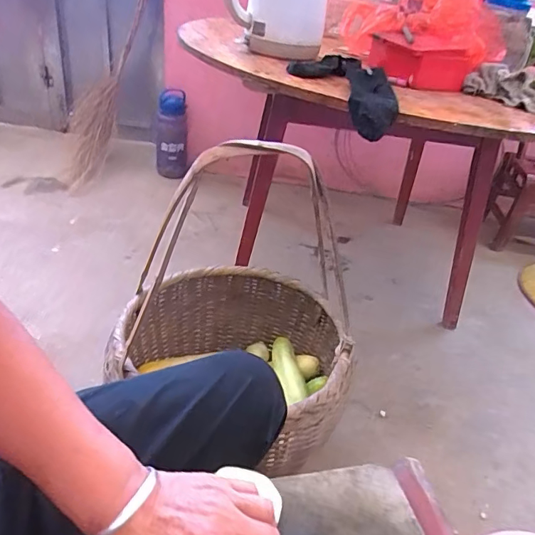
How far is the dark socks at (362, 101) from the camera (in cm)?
85.7
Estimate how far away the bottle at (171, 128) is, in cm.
177.3
